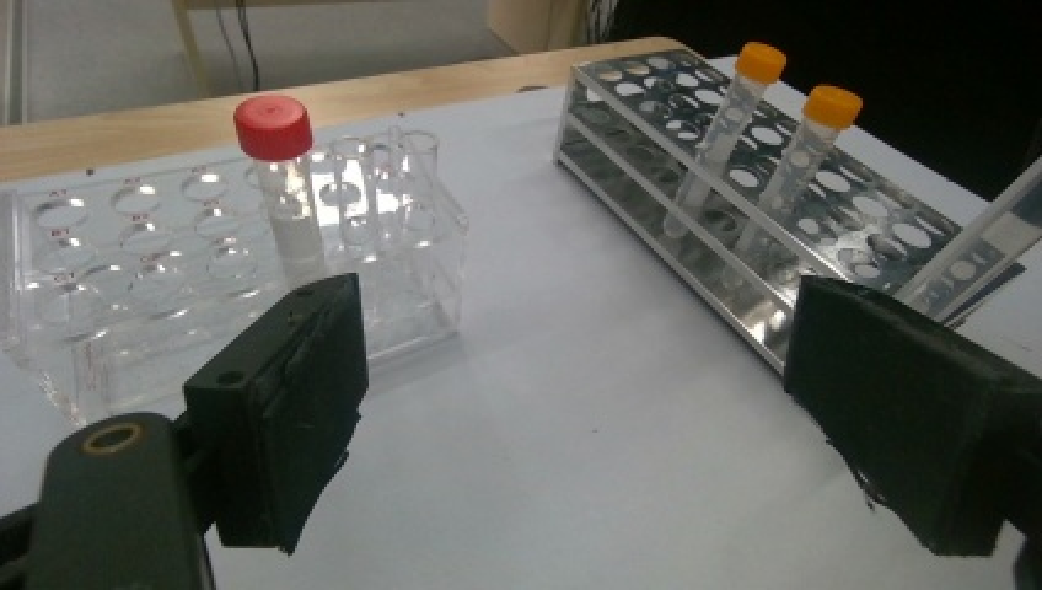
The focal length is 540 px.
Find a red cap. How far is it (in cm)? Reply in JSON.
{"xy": [274, 126], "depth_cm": 15.4}
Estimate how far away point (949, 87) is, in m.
0.878
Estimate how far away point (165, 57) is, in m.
1.759
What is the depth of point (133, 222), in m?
0.198
